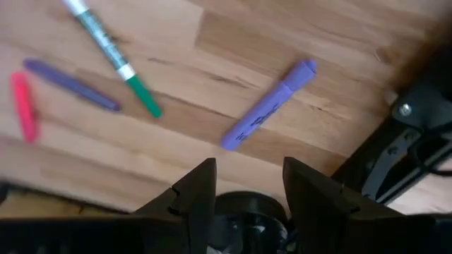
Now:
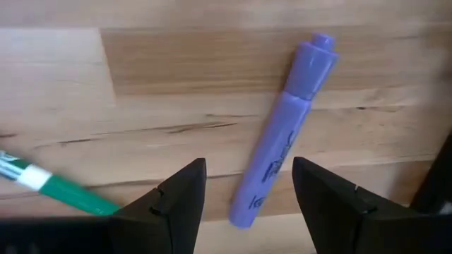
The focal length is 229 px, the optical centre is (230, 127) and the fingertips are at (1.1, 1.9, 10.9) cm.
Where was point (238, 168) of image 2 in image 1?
[238, 115]
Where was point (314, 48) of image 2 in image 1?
[305, 65]
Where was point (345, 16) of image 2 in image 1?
[329, 56]
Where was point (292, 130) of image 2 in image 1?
[277, 103]
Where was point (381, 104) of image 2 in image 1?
[330, 110]
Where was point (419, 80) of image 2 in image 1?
[355, 106]
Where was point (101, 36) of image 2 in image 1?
[203, 13]
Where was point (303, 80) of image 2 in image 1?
[294, 79]
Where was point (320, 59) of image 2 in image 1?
[307, 72]
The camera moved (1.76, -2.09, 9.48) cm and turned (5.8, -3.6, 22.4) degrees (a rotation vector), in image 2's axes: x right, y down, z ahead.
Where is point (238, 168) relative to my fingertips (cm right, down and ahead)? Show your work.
Match in image 1: (238, 115)
Lens distortion: small
Without the rotation = (238, 115) rotated by (-5.8, 3.6, -22.4) degrees = (251, 133)
Shift in y = 133 - 168 = -35 px
Pixels from centre = 133 - 127 = 6 px
Depth = (focal length · move down - pixels from centre · move ahead) / shift = (229 · (-2.09) - 6 · 9.48) / (-35) = (-478.61 - 56.88) / (-35) = -535.49 / (-35) = 15.3 cm
Right of the camera = (x - centre x) · depth / focal length = (238 - 230) · 15.3 / 229 = 0.5 cm
Down from the camera = (y - centre y) · depth / focal length = (168 - 127) · 15.3 / 229 = 2.7 cm
From the fingertips = (right, down, depth) - fingertips = (0.5, 2.7, 15.3) - (1.1, 1.9, 10.9) = (-0.6, 0.8, 4.4) cm
Between the fingers? no
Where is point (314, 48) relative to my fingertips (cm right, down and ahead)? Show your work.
Match in image 1: (305, 65)
Lens distortion: small
Without the rotation = (305, 65) rotated by (-5.8, 3.6, -22.4) degrees = (294, 62)
Shift in x = 294 - 314 = -20 px
Pixels from centre = 294 - 230 = 64 px
Depth = (focal length · move right - pixels from centre · move ahead) / shift = (229 · 1.76 - 64 · 9.48) / (-20) = (403.04 - 606.72) / (-20) = -203.68 / (-20) = 10.2 cm
Right of the camera = (x - centre x) · depth / focal length = (314 - 230) · 10.2 / 229 = 3.7 cm
Down from the camera = (y - centre y) · depth / focal length = (48 - 127) · 10.2 / 229 = -3.5 cm
From the fingertips = (right, down, depth) - fingertips = (3.7, -3.5, 10.2) - (1.1, 1.9, 10.9) = (2.6, -5.4, -0.7) cm
Between the fingers? no
